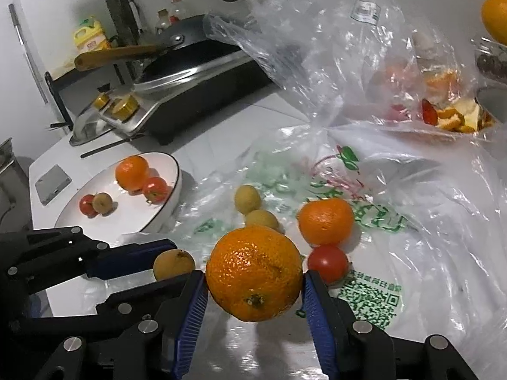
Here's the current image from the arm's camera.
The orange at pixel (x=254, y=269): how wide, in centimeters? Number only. 4.3
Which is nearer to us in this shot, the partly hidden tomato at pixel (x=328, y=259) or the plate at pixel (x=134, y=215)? partly hidden tomato
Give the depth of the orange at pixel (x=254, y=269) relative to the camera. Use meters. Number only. 0.105
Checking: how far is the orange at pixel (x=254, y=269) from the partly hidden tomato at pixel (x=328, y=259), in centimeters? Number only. 7.6
